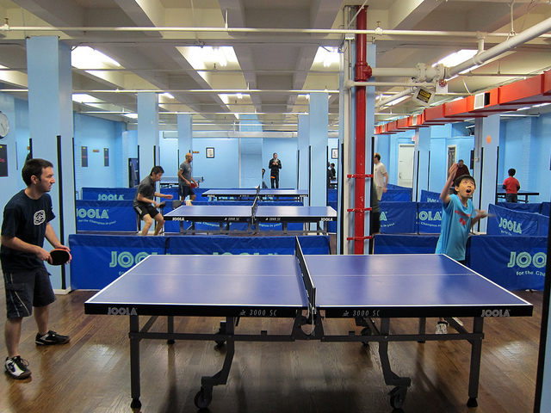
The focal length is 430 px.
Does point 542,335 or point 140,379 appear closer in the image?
point 542,335

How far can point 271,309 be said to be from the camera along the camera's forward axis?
287 centimetres

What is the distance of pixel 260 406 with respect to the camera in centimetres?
341

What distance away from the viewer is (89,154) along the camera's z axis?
62.3ft

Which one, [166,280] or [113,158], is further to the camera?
[113,158]

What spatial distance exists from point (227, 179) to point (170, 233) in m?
14.1

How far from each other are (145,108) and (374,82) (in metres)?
7.23

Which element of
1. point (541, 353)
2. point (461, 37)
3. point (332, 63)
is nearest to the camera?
point (541, 353)

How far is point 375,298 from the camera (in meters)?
3.05

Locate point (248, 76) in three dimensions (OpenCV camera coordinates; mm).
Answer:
(-623, -2996, 9805)

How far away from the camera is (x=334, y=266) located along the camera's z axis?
398cm

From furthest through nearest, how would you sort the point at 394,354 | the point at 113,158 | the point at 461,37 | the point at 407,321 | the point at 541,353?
the point at 113,158 > the point at 461,37 > the point at 407,321 > the point at 394,354 > the point at 541,353

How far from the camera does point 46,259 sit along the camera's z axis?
143 inches

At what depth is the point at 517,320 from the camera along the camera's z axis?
17.2 ft

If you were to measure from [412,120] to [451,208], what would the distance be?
31.3ft

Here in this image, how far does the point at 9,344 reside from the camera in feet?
12.4

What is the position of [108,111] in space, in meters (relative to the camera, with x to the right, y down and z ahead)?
(-6.66, -3.80, 17.06)

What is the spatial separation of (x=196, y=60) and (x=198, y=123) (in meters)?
12.4

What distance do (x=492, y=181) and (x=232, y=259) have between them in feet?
30.4

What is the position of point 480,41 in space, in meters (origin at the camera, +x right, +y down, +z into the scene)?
(2.87, -2.30, 5.96)

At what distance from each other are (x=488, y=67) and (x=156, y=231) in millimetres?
8579

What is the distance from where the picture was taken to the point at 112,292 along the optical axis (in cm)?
318

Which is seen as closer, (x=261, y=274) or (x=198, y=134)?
(x=261, y=274)
